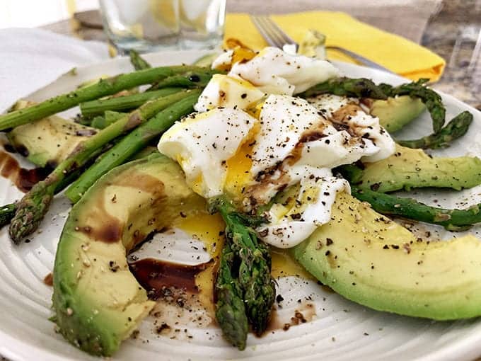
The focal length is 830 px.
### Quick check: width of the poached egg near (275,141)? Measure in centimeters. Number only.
7.8

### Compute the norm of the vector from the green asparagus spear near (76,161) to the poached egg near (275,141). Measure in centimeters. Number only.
9.1

